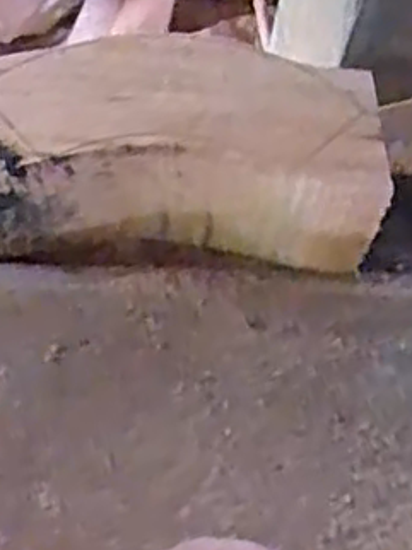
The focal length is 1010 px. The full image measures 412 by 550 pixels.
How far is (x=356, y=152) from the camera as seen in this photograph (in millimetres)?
434

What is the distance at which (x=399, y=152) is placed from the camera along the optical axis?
1.797ft

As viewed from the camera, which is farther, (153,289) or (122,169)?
(153,289)

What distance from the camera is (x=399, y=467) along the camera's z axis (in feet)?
1.535

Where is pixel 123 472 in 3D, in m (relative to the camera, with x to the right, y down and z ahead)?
(-0.037, 0.087, 0.460)

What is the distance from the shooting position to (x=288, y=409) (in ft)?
1.560

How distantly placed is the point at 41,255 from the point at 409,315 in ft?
0.593

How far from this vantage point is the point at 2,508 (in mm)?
450

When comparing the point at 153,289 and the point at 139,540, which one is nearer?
the point at 139,540

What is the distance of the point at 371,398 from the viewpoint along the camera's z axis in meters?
0.478

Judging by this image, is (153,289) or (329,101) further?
(153,289)

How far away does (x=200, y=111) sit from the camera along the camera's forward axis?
0.433 m

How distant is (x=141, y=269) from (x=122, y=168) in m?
0.069

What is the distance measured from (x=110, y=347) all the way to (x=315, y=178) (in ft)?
0.426

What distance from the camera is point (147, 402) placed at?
47.4 centimetres

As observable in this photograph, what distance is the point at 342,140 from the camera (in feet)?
1.431

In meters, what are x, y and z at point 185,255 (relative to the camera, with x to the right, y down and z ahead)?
(-0.010, -0.010, 0.507)

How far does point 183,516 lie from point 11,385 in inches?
3.86

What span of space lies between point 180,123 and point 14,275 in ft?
0.401

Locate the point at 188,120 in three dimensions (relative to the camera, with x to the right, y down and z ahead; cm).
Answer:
(-0.7, -6.6, 43.0)

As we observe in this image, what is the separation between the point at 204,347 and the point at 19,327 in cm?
8.8
